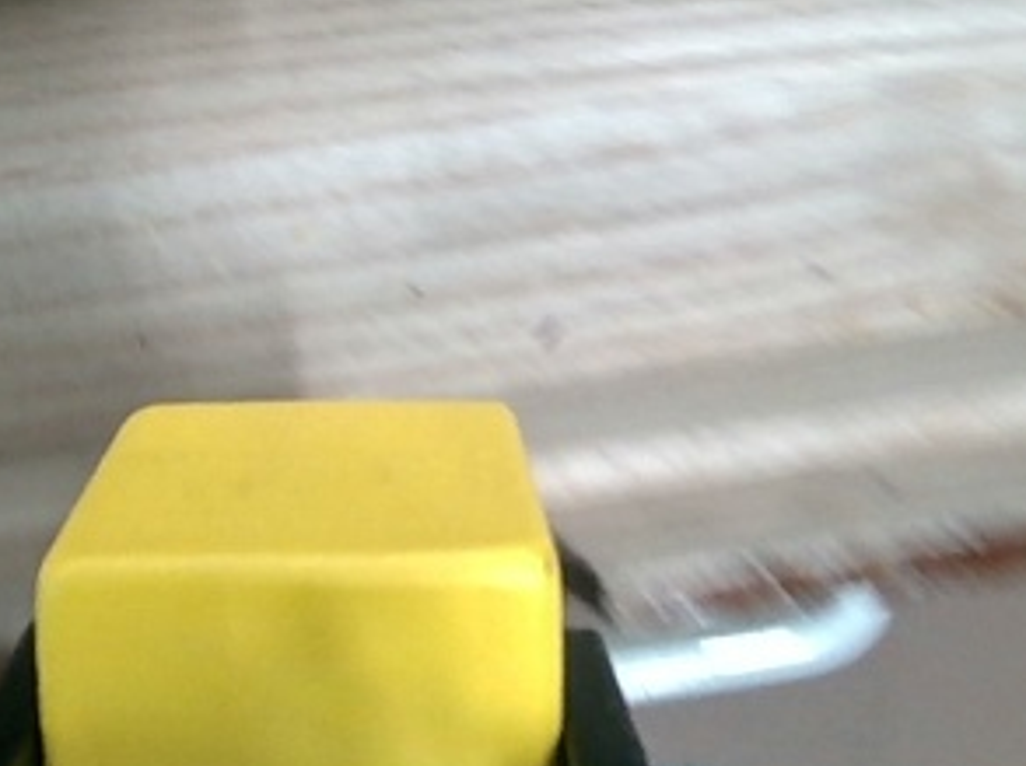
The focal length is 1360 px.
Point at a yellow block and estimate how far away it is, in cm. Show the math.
Position in the image: (302, 596)
Edge pixels: (40, 711), (558, 711)
Apparent span = 558 - 40 = 518 px
Real span ≈ 5.0 cm
Distance = focal length * real span / apparent span = 1360 * 5.0 / 518 = 13.1 cm
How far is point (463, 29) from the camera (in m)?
0.26
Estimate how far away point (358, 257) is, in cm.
26.5
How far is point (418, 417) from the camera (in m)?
0.17
